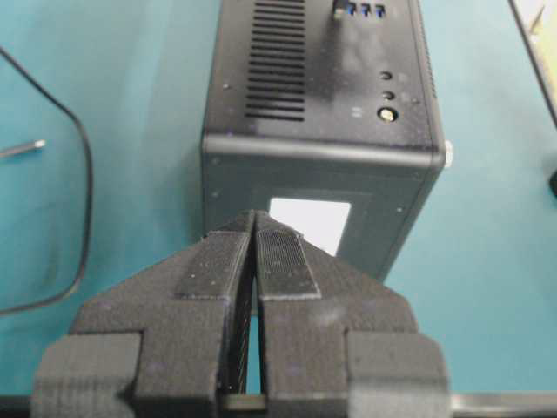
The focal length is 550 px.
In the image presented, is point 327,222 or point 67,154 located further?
point 67,154

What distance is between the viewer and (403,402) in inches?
2.92

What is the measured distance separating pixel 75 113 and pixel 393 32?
33.1cm

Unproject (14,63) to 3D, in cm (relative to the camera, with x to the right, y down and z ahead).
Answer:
(-25.6, -14.2, 55.4)

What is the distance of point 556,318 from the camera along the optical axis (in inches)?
17.53

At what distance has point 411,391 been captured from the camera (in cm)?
7.5

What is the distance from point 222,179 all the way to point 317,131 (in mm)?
55

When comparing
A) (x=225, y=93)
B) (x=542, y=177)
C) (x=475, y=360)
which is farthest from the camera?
(x=542, y=177)

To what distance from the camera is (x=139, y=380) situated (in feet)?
0.25

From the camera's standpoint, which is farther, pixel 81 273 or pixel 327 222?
pixel 81 273

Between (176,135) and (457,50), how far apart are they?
338mm

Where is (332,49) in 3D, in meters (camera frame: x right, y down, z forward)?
(0.036, -0.086, 0.307)

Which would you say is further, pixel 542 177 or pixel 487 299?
pixel 542 177

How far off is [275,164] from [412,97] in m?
0.08

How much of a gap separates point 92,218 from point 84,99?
0.458ft

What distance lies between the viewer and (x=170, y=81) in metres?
0.56

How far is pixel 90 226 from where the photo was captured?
45.8 centimetres

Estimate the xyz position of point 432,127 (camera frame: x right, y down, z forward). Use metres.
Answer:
(0.083, -0.039, 0.279)

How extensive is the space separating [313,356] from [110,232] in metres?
0.40

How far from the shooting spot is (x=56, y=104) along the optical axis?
529 millimetres

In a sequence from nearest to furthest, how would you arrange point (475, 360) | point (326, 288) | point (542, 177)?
point (326, 288) → point (475, 360) → point (542, 177)

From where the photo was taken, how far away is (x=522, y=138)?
0.56 m

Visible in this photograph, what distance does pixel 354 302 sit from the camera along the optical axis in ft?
0.29
